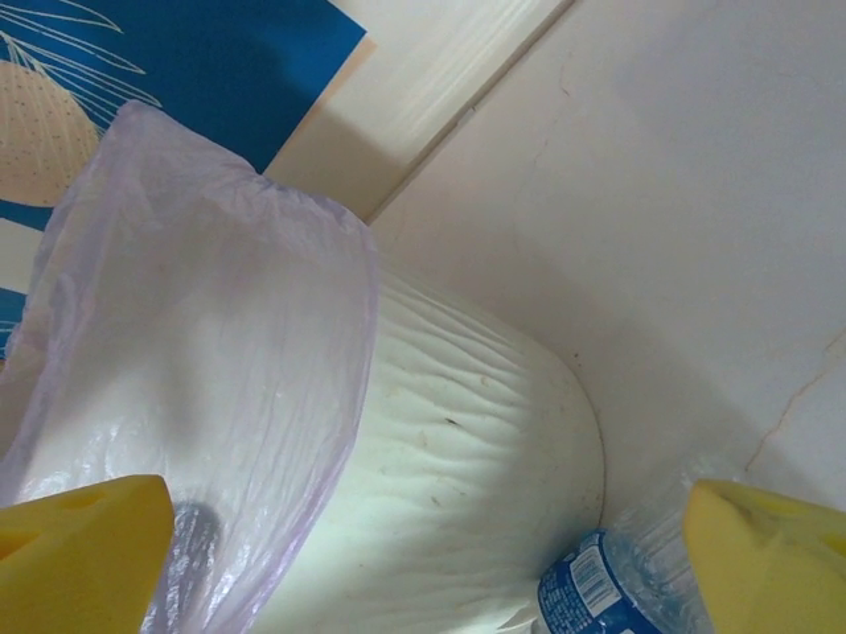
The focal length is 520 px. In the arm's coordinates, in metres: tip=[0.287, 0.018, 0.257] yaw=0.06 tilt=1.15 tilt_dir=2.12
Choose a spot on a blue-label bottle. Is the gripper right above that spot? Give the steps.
Blue-label bottle: pixel (595, 595)
Where the gripper would land: (802, 551)
Gap right in the image ≈ -0.075 m
Gap up in the image ≈ -0.020 m
Image right, in the arm's axes = (cos(yaw), sin(yaw)) = (cos(0.06), sin(0.06)) = (0.998, 0.060)
Image up, in the arm's axes = (-sin(yaw), cos(yaw)) = (-0.060, 0.998)
Move = gap right × image right + gap up × image up = -0.075 × (0.998, 0.060) + (-0.020) × (-0.060, 0.998) = (-0.074, -0.024) m
New position = tip + move = (0.287, 0.018) + (-0.074, -0.024) = (0.213, -0.006) m
Length of the move = √((-0.074)² + (-0.024)²) = 0.078 m
Lined up (within 0.02 m)? 0.078 ≥ 0.02, so no
